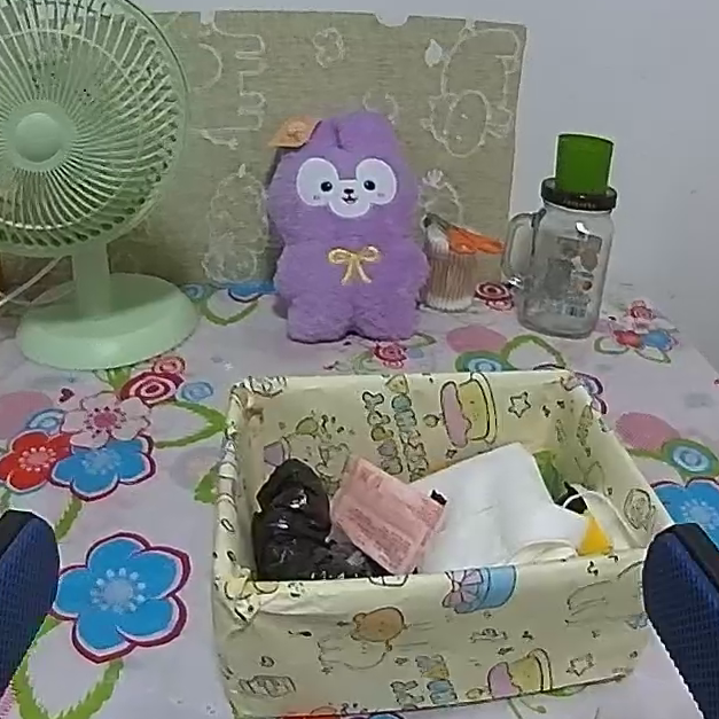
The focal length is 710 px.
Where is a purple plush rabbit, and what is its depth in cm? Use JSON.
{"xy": [342, 195], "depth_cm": 62.7}
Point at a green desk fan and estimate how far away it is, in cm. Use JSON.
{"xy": [49, 92], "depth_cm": 44.0}
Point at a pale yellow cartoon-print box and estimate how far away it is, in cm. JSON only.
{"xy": [495, 630], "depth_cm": 26.3}
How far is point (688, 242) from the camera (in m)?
0.784
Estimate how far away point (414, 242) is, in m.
0.647
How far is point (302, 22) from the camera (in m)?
0.649
